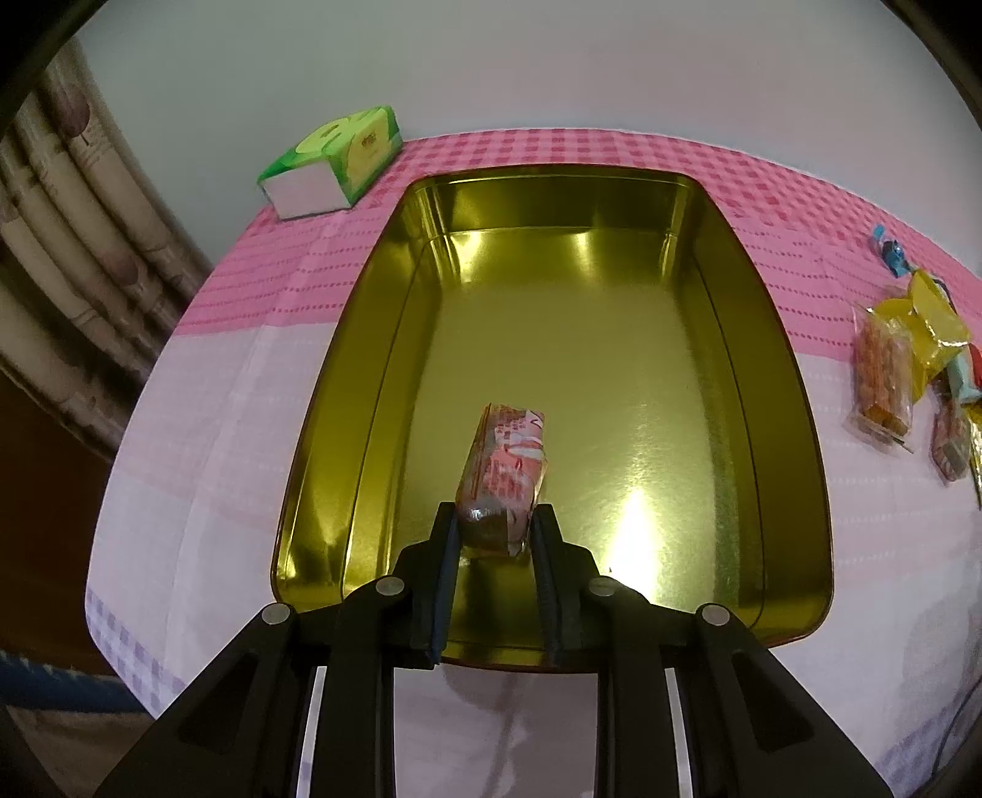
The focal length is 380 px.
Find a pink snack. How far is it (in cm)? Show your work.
Pixel: (506, 466)
Edge pixels: (483, 550), (520, 408)
Size in pixels = sqrt((520 - 483)^2 + (550 - 408)^2) = 147 px
Real size: about 4.9 cm
Depth = focal length * real size / size in pixels = 380 * 4.9 / 147 = 12.7 cm
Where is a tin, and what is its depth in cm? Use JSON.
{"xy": [343, 392], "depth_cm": 14.3}
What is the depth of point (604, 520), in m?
0.140
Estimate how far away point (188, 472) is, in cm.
18.0
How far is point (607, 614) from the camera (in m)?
0.068
